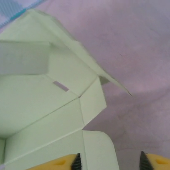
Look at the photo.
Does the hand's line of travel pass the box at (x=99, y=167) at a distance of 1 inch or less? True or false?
false

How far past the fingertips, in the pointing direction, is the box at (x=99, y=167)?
approximately 43 millimetres

